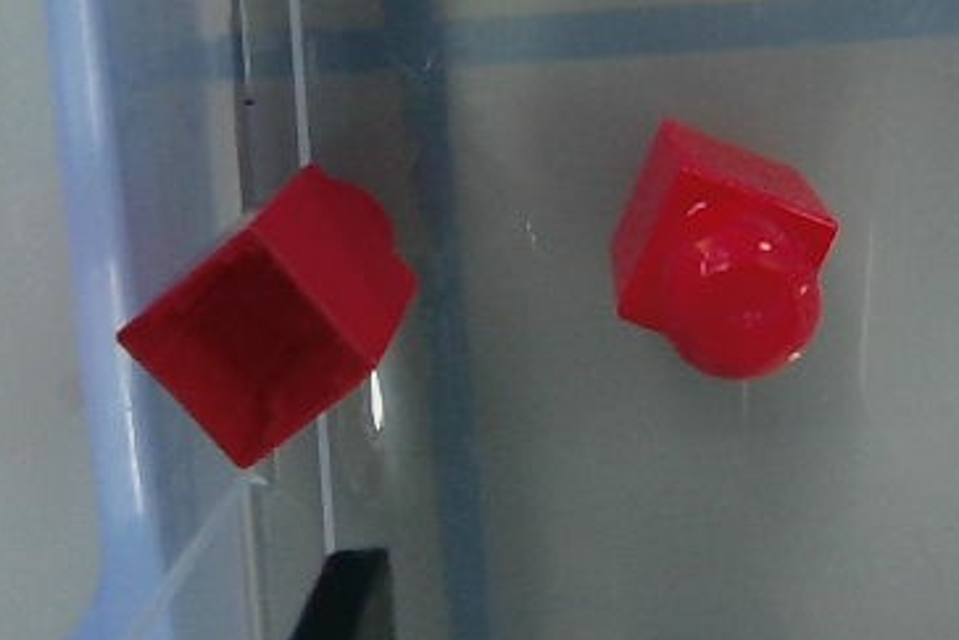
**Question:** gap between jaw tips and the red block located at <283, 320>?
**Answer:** I'd put it at 85 millimetres.

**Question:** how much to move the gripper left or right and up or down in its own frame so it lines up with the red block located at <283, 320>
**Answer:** The gripper should go 66 millimetres left and 24 millimetres up.

